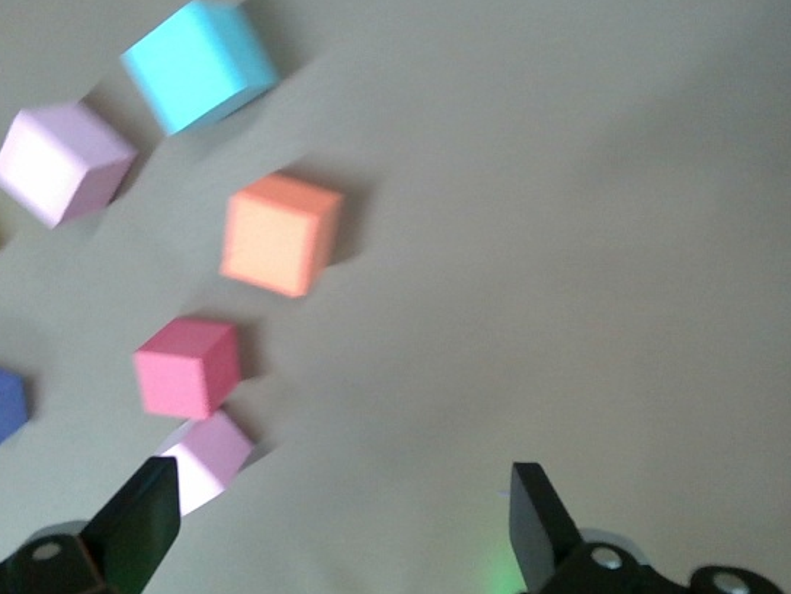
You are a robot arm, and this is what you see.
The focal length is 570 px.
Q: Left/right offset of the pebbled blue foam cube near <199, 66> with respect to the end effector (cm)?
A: 10.4 cm left
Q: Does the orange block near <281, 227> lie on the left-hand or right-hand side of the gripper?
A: left
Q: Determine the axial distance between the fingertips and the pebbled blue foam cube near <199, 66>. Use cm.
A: 20.6 cm
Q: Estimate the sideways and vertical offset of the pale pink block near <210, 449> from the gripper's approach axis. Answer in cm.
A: 14.4 cm left and 12.2 cm down
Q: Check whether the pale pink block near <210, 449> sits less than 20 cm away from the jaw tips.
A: no
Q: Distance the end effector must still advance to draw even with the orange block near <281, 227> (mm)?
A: 228 mm
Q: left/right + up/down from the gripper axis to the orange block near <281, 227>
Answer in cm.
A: 5.8 cm left and 7.6 cm up
